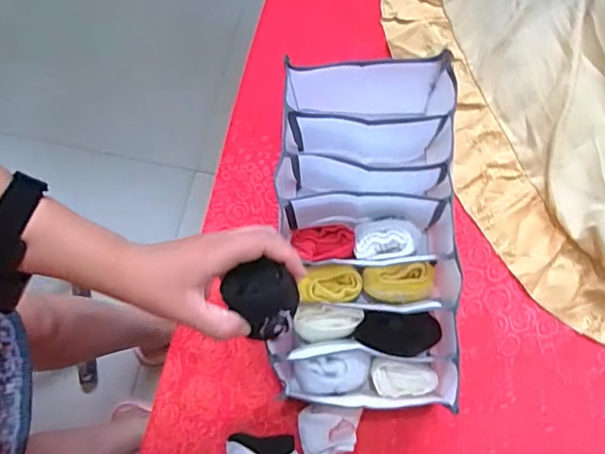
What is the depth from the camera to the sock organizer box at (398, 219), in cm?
56.8
